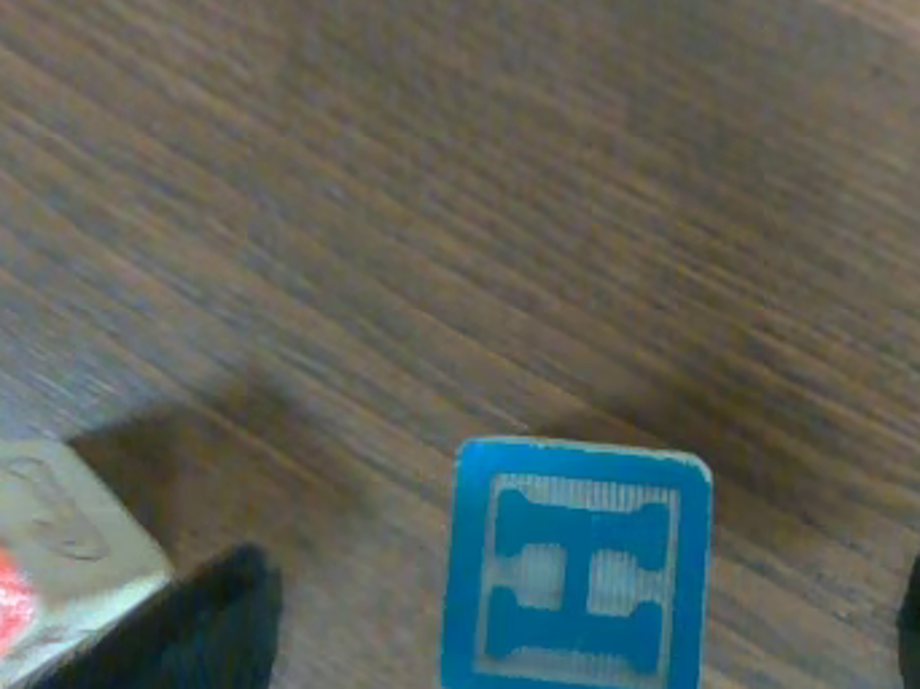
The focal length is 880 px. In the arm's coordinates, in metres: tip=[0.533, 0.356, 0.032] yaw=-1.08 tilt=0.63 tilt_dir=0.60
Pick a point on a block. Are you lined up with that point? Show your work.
Block: pixel (582, 518)
Spot straight below the gripper: (585, 589)
Gap right in the picture ≈ 0.000 m
Gap up in the picture ≈ 0.008 m
Picture right, in the arm's axes = (cos(yaw), sin(yaw)) = (cos(-1.08), sin(-1.08)) = (0.471, -0.882)
Picture up, in the arm's axes = (-sin(yaw), cos(yaw)) = (0.882, 0.471)
Move = gap right * picture right + gap up * picture up = 0.000 * (0.471, -0.882) + 0.008 * (0.882, 0.471) = (0.007, 0.004) m
Target = tip + move = (0.533, 0.356) + (0.007, 0.004) = (0.540, 0.360) m
Distance to move = sqrt(0.007^2 + 0.004^2) = 0.008 m
Lined up (within 0.02 m)? 0.008 < 0.02, so yes
